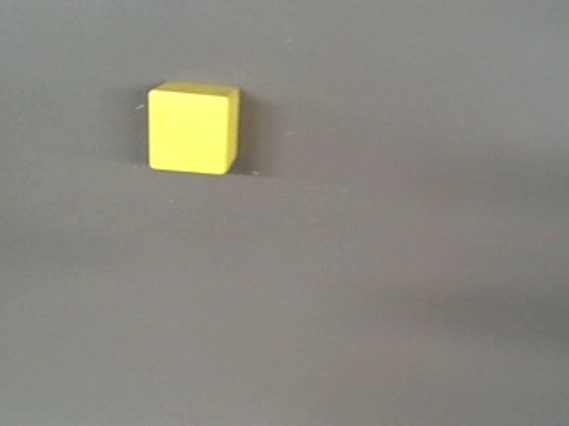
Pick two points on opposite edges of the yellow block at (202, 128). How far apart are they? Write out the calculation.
True span ≈ 5.4 cm
Edges: (148, 125), (237, 130)
Span in the image = √((237 − 148)² + (130 − 125)²) = 89 px
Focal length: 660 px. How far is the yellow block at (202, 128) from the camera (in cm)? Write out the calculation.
Distance = focal length × true span ÷ span in the image = 660 × 5.4 ÷ 89 = 40.0 cm
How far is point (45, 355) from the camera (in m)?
0.534
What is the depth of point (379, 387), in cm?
53.4
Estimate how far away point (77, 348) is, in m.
0.530
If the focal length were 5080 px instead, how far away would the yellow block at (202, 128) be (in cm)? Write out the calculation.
Distance = focal length × true span ÷ span in the image = 5080 × 5.4 ÷ 89 = 308.2 cm
